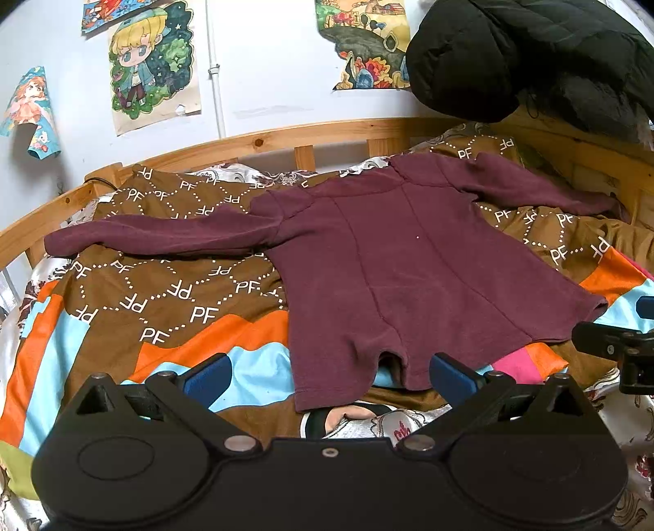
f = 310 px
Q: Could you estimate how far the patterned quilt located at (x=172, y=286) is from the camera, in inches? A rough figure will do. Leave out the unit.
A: 15
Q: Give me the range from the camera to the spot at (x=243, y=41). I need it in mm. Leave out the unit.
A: 582
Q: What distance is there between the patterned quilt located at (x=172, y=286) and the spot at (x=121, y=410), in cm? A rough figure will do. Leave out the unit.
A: 37
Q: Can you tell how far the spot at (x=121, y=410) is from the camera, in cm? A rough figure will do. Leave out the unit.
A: 6
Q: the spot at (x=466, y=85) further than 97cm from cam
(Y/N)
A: N.
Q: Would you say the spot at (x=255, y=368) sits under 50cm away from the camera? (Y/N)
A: Y.
